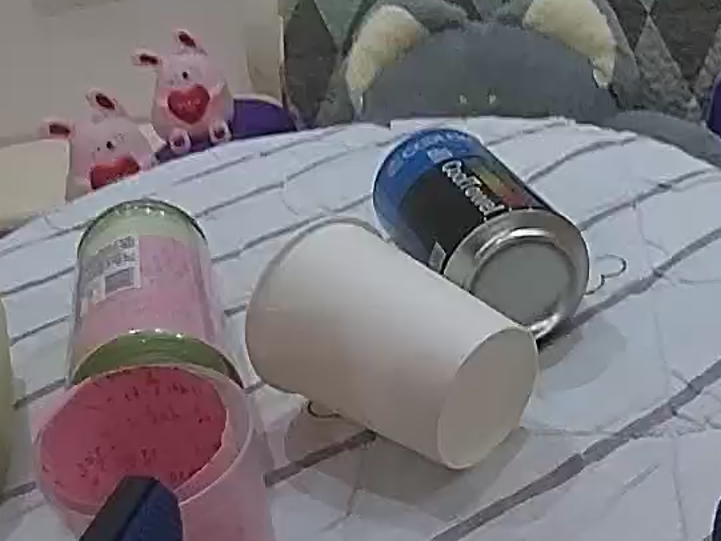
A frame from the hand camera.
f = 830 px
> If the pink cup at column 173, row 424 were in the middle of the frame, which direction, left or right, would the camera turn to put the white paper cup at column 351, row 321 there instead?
right
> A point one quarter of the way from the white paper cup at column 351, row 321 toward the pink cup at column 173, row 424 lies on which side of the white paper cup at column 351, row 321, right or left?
left
